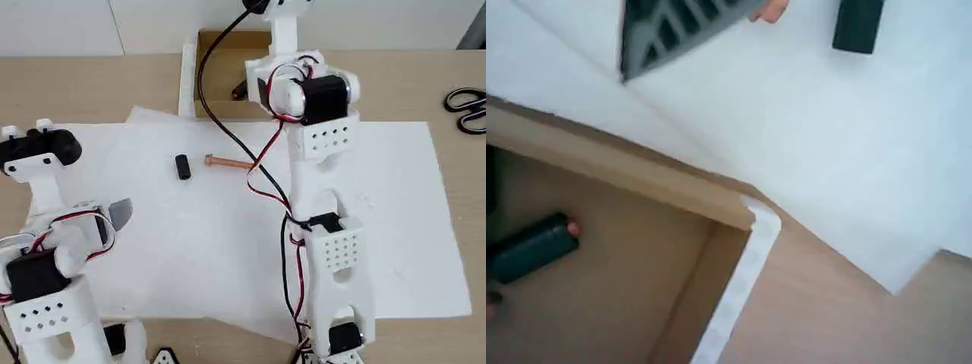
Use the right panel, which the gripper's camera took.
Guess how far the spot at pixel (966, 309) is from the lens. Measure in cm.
27.1 centimeters
